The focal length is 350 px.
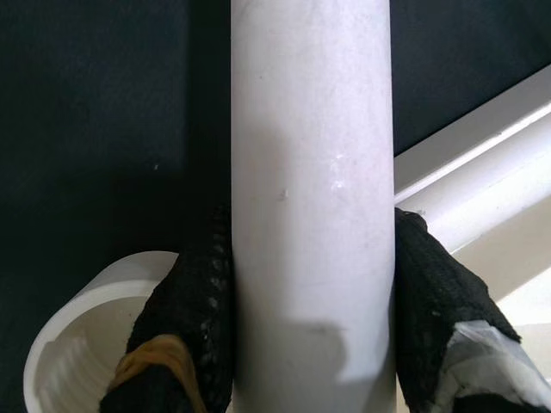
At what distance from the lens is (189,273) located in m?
0.069

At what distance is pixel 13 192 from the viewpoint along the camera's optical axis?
13.9cm

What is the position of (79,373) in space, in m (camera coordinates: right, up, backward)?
(-0.078, -0.068, -0.136)

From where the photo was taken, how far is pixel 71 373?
0.437ft

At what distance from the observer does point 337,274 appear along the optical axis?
0.211ft

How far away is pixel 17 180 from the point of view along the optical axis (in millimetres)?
138

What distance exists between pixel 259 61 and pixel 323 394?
0.066 meters

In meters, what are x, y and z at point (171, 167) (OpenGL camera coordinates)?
(-0.045, 0.014, -0.147)

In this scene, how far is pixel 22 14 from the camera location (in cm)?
12.5

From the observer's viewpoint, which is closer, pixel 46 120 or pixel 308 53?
pixel 308 53

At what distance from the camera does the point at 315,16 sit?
0.064m

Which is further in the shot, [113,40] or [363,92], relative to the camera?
[113,40]

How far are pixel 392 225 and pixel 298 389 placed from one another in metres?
0.037

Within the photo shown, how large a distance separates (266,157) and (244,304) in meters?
0.030

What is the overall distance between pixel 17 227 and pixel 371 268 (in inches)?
5.77

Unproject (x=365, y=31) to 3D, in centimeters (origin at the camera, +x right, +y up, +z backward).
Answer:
(1.7, 3.3, -6.7)

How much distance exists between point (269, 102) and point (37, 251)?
0.133m

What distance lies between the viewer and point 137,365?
2.14 inches

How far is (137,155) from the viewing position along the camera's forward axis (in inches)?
5.67

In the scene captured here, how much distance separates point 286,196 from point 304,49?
0.028m

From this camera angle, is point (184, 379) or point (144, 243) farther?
point (144, 243)
